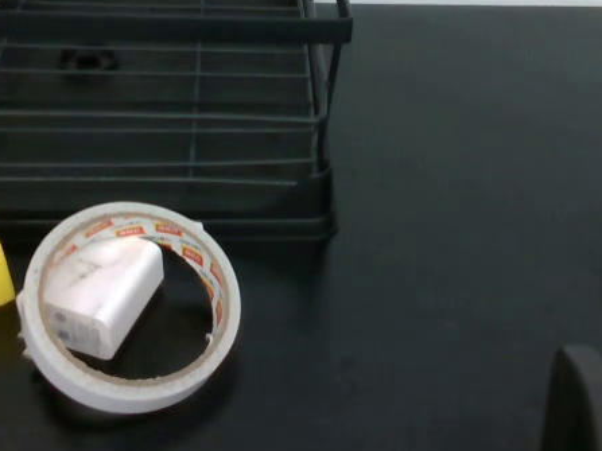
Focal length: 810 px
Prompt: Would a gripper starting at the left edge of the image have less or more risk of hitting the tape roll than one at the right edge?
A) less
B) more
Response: B

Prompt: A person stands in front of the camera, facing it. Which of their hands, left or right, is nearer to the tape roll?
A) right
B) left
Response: A

